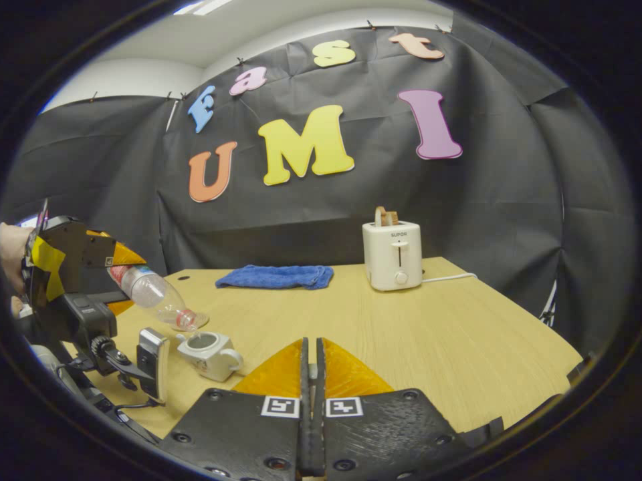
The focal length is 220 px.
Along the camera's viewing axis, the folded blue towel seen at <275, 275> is 24.6in out.
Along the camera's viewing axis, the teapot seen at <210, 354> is 7.1in out.
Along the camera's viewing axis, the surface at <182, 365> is 8.2in out.
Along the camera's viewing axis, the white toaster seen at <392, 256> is 17.4in out.
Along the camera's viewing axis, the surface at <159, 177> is 37.3in out.
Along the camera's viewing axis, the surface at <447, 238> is 24.0in out.
